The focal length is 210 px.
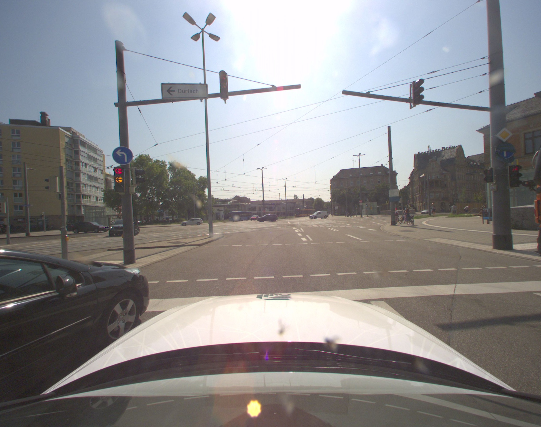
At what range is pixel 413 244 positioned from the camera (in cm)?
1011

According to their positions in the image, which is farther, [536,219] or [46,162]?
[46,162]

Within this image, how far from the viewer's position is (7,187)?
4489 centimetres

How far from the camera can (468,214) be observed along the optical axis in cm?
2798

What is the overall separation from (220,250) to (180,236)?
9.58 meters

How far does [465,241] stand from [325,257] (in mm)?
8148

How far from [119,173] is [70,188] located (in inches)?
426

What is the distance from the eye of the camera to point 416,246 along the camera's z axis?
9.53 meters

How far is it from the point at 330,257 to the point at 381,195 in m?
78.1

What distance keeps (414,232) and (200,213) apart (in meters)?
74.0

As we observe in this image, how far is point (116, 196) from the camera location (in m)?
54.6

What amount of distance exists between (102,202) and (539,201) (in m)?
70.0

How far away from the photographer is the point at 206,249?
9.84 m

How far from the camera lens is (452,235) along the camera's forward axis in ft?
41.0

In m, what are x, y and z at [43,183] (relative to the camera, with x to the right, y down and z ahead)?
(-50.13, -6.49, 46.47)

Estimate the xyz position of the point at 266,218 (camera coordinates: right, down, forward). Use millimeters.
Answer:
(-928, 1034, 45965)

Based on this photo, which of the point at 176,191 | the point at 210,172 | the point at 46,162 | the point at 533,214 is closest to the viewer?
the point at 533,214

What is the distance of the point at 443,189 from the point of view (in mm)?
78750

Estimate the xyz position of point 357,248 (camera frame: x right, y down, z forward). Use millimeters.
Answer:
(3712, 1504, 9018)

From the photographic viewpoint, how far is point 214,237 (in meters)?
14.0

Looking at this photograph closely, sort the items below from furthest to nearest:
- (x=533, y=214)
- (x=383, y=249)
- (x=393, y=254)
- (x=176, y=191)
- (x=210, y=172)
(x=176, y=191), (x=210, y=172), (x=383, y=249), (x=393, y=254), (x=533, y=214)

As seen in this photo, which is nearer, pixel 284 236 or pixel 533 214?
pixel 533 214
